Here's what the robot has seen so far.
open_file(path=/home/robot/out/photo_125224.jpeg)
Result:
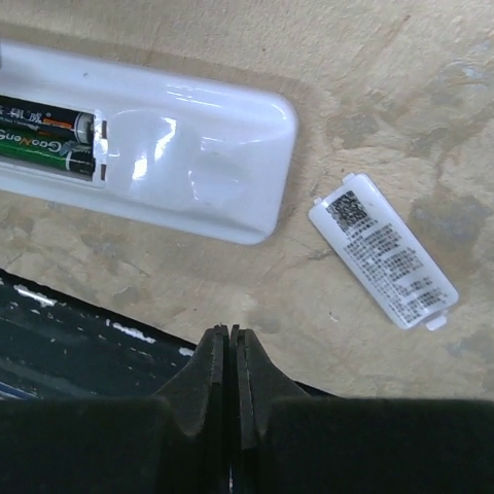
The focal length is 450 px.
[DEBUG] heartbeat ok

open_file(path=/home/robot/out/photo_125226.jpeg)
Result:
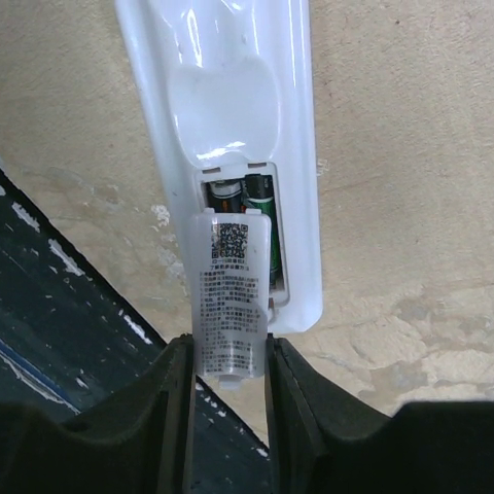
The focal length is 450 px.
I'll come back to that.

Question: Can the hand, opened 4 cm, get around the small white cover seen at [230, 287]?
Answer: yes

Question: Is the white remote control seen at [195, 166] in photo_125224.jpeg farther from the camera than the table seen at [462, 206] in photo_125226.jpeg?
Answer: no

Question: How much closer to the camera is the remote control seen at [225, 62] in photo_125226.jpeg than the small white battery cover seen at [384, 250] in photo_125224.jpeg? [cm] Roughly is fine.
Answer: 4 cm

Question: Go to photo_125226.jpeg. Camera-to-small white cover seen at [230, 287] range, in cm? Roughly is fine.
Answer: 13 cm

